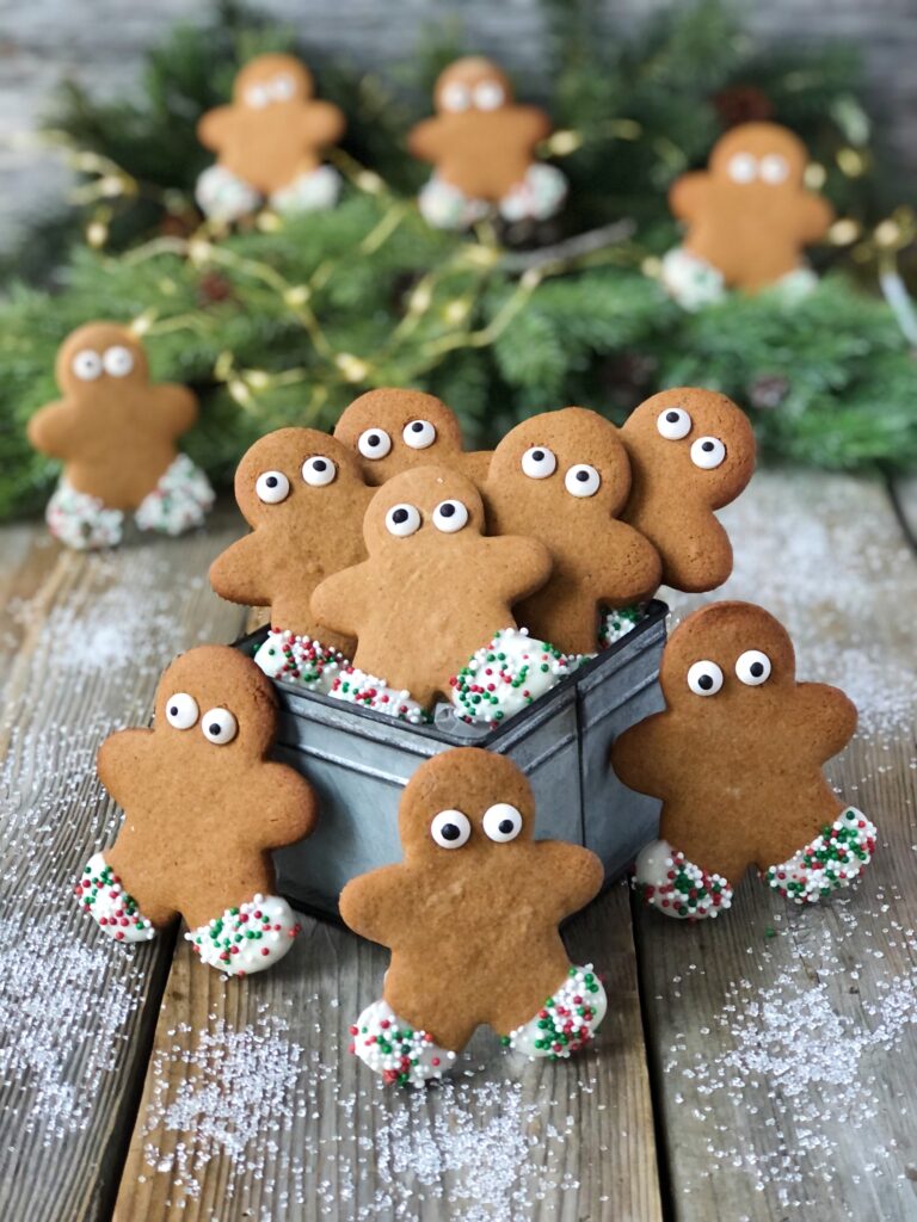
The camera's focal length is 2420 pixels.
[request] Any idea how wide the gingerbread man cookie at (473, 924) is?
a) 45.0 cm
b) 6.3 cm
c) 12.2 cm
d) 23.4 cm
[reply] b
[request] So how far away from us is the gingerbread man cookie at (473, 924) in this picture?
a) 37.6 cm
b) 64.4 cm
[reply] b
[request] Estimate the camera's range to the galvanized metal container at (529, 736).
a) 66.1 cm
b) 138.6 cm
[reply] a
